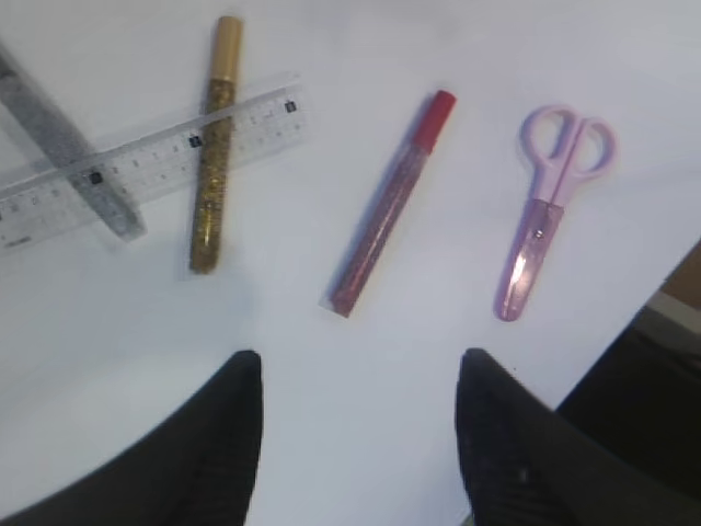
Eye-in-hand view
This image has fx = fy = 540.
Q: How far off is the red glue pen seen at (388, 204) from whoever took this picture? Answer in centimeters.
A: Its depth is about 28.3 centimeters.
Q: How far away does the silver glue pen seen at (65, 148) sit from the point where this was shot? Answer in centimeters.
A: Roughly 26.8 centimeters.
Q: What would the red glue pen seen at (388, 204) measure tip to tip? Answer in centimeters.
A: My estimate is 13.0 centimeters.
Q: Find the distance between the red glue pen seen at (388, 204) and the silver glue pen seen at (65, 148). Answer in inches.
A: Just about 6.4 inches.
